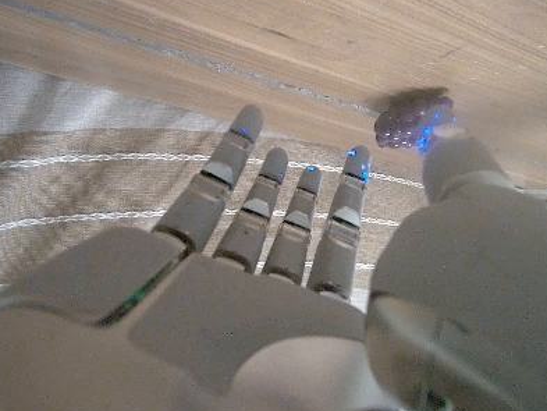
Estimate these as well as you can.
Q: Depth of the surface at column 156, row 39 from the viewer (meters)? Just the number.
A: 0.384
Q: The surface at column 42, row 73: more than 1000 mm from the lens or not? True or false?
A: false
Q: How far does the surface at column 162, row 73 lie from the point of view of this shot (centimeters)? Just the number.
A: 48.8
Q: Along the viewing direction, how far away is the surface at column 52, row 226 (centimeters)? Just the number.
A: 62.5
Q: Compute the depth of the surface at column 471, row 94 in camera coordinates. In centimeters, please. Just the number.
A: 36.0
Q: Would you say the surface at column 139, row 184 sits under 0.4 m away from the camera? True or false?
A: false
